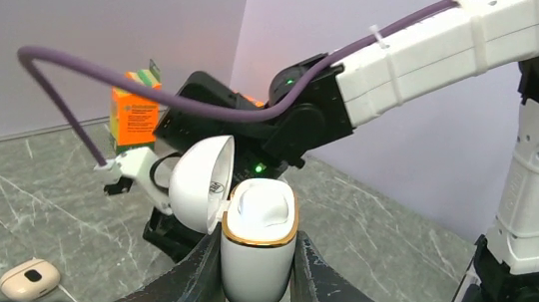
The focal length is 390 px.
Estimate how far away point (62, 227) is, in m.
0.522
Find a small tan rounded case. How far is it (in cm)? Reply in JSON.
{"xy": [32, 279], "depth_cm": 41.6}
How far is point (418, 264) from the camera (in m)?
0.653
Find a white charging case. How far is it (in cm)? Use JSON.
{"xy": [261, 214], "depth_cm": 11.5}
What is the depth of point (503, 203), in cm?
43.6
